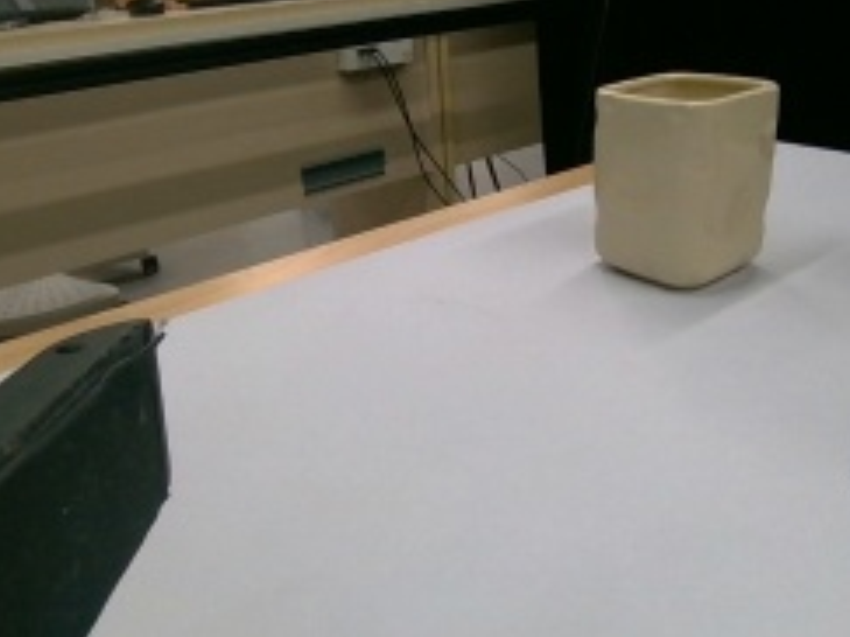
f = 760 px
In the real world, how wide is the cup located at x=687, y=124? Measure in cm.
9.5 centimeters
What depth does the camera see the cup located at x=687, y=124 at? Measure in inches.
15.4 inches
